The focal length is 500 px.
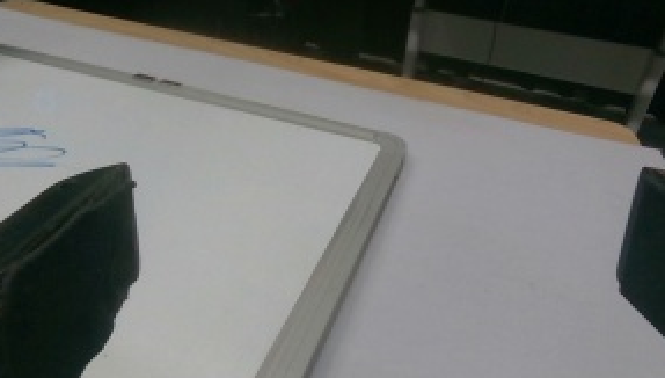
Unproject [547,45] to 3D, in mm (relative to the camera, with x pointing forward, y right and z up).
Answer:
(1624, 704, 471)

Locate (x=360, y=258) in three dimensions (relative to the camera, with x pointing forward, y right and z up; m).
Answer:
(0.264, 0.014, -0.036)

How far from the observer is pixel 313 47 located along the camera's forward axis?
7.011 ft

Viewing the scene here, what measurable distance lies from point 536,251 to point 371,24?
1.897m

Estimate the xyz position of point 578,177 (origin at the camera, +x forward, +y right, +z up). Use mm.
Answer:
(357, 174, 9)

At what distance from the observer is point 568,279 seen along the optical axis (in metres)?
0.269

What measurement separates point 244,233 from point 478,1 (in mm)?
1955

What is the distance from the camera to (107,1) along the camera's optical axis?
61.71 inches

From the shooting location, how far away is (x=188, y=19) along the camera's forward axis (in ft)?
5.407

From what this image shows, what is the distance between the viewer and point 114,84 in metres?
0.398

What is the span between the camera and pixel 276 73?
471mm

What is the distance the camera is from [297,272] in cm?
24.5

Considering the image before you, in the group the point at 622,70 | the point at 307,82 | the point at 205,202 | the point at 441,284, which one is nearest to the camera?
the point at 441,284

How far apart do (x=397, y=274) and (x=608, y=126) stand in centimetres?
35.4

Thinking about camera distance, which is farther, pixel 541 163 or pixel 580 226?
pixel 541 163

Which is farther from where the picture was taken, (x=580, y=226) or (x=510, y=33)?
(x=510, y=33)

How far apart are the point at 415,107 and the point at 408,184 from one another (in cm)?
12.2

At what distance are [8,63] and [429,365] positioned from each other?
0.415 m

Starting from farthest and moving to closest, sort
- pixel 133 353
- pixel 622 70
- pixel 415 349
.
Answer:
pixel 622 70 → pixel 415 349 → pixel 133 353

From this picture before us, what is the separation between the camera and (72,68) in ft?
1.364

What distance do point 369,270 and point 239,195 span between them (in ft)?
0.285

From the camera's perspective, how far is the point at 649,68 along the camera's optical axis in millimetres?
1470

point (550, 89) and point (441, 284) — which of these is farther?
point (550, 89)
